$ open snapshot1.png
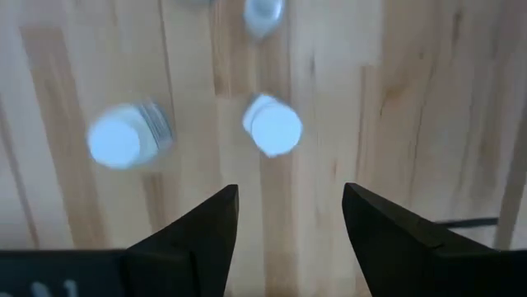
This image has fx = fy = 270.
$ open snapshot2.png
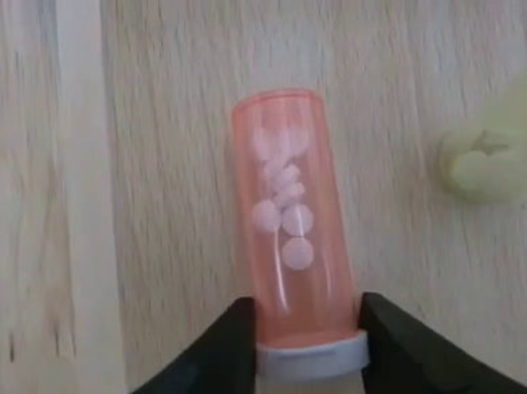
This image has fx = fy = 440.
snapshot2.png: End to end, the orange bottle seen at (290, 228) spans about seven centimetres.
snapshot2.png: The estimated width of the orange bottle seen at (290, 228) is two centimetres.
